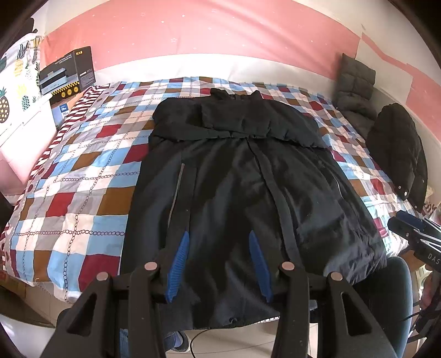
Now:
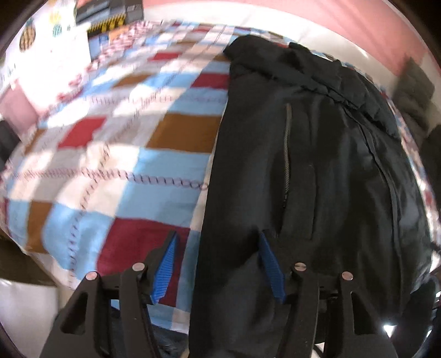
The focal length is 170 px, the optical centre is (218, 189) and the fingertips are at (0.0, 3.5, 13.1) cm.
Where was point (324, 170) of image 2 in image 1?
[199, 210]
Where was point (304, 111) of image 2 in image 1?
[194, 166]
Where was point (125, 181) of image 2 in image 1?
[88, 235]
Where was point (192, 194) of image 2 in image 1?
[121, 239]
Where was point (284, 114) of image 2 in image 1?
[177, 174]
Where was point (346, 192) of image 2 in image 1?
[222, 222]
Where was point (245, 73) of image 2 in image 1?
[159, 142]
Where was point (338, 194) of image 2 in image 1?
[212, 226]
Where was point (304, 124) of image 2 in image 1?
[191, 178]
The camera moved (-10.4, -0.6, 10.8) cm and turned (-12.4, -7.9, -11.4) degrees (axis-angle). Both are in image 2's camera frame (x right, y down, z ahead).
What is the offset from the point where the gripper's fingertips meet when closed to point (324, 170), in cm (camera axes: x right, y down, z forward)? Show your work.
In image 1: (199, 210)
Lens distortion: too large to triangulate
Depth ≈ 15.1 cm
Right of the camera ≈ 11.0 cm
Down from the camera ≈ -1.9 cm
Offset = (right, down, depth) − fingertips = (11.0, -1.9, 15.1) − (0.0, 3.5, 13.1) = (11.0, -5.4, 2.0) cm
Would closing now pinch that exact spot? no
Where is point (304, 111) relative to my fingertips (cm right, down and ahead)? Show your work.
In image 1: (194, 166)
Lens distortion: too large to triangulate
Depth ≈ 19.6 cm
Right of the camera ≈ 11.9 cm
Down from the camera ≈ -10.7 cm
Offset = (right, down, depth) − fingertips = (11.9, -10.7, 19.6) − (0.0, 3.5, 13.1) = (11.9, -14.2, 6.5) cm
Would closing now pinch that exact spot? no
